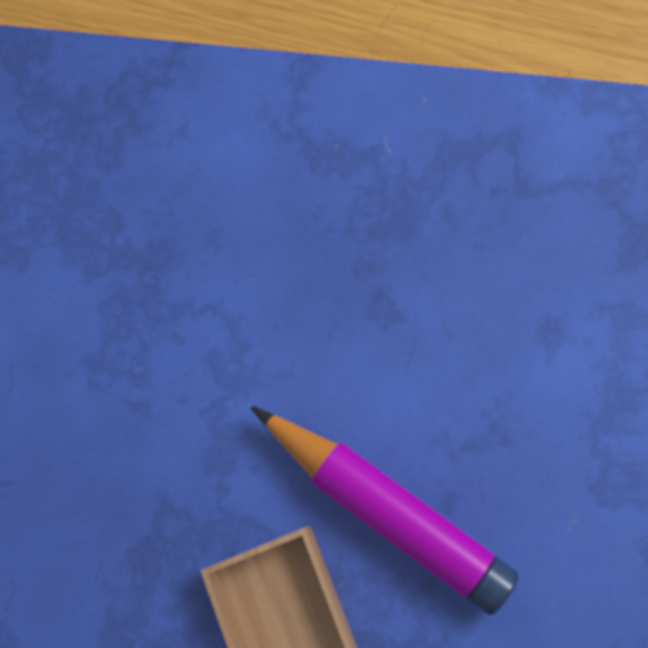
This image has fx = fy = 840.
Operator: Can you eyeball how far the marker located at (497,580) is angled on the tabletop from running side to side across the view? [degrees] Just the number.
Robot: 37
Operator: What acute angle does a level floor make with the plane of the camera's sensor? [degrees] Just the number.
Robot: 14
